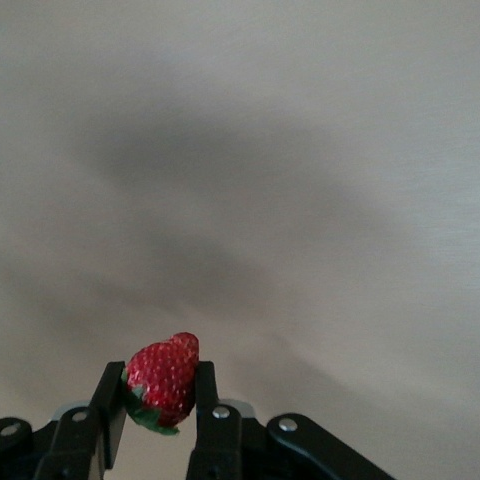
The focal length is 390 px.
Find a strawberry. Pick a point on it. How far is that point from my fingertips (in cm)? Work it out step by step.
Where the fingertips would meet: at (160, 382), depth ~ 16.4 cm
Strawberry: at (159, 372), depth ~ 13.2 cm
Forward = object depth - fingertip depth = 13.2 - 16.4 = -3.2 cm
Right of the fingertips ~ 0.2 cm
Down from the fingertips ~ -1.5 cm
Distance = sqrt(forward**2 + right**2 + down**2) = sqrt((-3.2)**2 + 0.2**2 + (-1.5)**2) = 3.5 cm
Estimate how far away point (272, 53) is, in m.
0.189
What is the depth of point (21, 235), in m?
0.269
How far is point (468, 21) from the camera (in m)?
0.159
